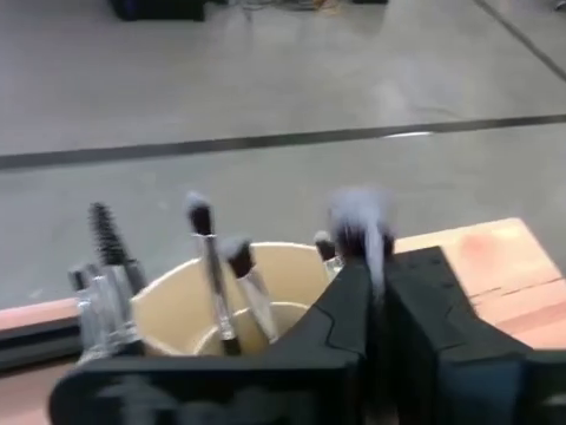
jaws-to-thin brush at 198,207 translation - 5 cm to the left, 2 cm up and 1 cm forward.
